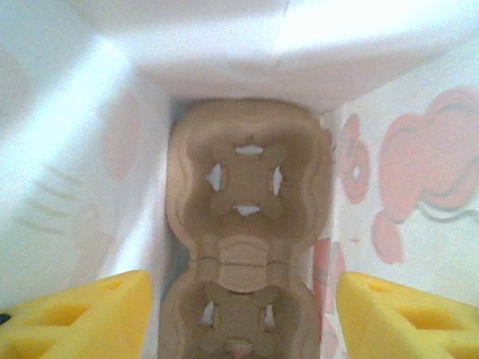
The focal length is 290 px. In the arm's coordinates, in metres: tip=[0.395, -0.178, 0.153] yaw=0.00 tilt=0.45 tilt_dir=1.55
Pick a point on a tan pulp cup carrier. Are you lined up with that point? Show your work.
Tan pulp cup carrier: at (296, 149)
Where the gripper would land: (242, 222)
Gap right in the image: about 0.036 m
Gap up in the image: about 0.052 m
Image right, in the arm's axes = (cos(yaw), sin(yaw)) = (cos(0.00), sin(0.00)) = (1.000, 0.000)
Image up, in the arm's axes = (-sin(yaw), cos(yaw)) = (0.000, 1.000)
Move = gap right * image right + gap up * image up = 0.036 * (1.000, 0.000) + 0.052 * (0.000, 1.000) = (0.036, 0.052) m
Target = tip + move = (0.395, -0.178) + (0.036, 0.052) = (0.431, -0.126) m
Distance to move = sqrt(0.036^2 + 0.052^2) = 0.063 m
Lined up (within 0.02 m)? 0.063 >= 0.02, so no
